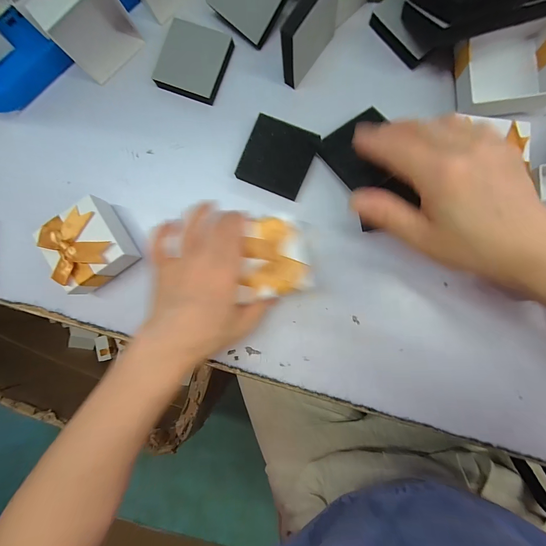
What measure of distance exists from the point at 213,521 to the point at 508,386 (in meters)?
1.232

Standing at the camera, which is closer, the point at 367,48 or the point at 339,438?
the point at 367,48

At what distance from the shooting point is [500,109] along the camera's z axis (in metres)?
0.284

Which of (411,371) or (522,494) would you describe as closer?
(411,371)

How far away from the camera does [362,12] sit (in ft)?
0.906

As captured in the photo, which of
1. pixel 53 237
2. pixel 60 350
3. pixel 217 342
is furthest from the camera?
pixel 60 350

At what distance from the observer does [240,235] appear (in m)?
0.248

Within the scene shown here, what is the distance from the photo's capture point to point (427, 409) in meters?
0.273

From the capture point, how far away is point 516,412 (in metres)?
0.269

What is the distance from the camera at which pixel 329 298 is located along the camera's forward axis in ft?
0.936

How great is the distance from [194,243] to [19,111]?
0.890 feet

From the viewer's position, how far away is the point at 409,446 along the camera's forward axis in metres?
0.406

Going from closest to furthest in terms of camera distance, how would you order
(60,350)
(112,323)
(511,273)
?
(511,273) → (112,323) → (60,350)

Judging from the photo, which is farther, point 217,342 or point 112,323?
point 112,323

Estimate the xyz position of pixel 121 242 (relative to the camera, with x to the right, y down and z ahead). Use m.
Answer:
(-0.145, -0.029, 0.276)

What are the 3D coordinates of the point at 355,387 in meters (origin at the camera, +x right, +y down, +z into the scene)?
(0.081, 0.112, 0.281)

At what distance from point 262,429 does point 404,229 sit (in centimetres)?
39.0

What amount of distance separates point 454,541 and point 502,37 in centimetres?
42.9

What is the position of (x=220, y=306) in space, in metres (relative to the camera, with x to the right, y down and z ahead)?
(-0.042, 0.026, 0.230)

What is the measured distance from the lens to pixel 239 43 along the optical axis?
290 millimetres

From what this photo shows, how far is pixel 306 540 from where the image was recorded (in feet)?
0.810

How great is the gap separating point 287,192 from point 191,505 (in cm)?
125.4

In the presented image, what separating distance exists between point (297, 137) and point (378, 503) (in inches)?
13.54
